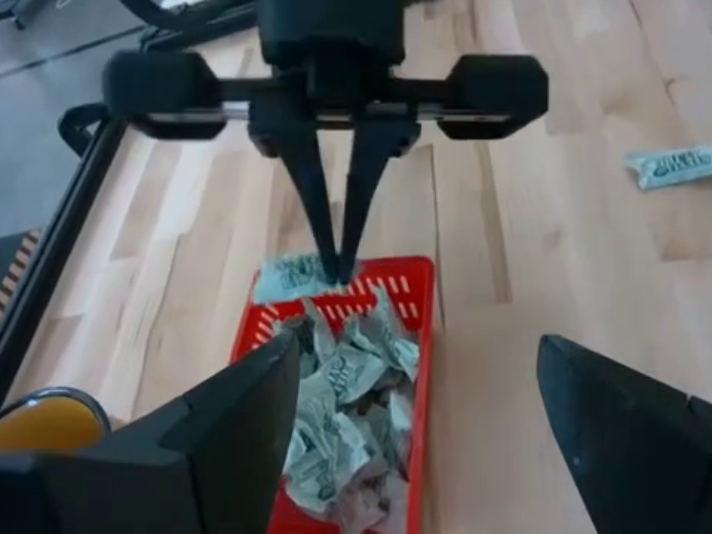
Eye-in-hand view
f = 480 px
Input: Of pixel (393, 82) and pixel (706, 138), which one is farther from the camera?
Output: pixel (706, 138)
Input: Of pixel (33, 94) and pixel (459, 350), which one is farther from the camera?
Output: pixel (33, 94)
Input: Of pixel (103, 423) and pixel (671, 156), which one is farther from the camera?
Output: pixel (671, 156)
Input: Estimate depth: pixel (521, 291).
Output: around 29.5 centimeters
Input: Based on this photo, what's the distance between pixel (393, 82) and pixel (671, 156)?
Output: around 20.9 centimeters
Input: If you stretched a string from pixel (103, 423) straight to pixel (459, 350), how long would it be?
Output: around 19.2 centimeters
